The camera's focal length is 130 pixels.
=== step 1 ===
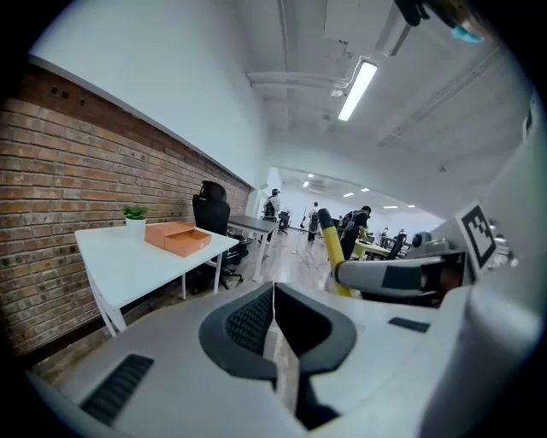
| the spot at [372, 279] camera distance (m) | 0.09 |
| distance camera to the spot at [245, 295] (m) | 0.08 |
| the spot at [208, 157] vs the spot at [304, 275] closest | spot at [208, 157] |
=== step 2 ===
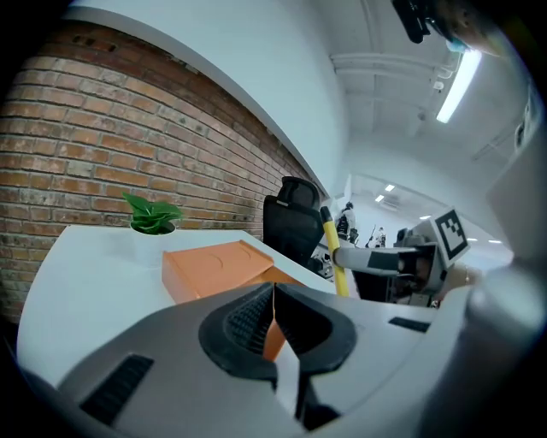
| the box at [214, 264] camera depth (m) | 0.26 |
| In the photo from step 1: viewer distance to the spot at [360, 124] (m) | 2.23 |
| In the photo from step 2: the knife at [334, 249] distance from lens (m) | 0.16 |
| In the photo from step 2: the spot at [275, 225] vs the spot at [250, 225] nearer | spot at [275, 225] |
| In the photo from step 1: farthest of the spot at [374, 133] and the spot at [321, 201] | spot at [321, 201] |
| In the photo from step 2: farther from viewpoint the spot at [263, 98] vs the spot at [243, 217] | spot at [243, 217] |
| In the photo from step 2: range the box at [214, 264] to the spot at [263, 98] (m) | 0.79 |
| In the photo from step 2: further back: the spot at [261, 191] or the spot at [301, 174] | spot at [301, 174] |
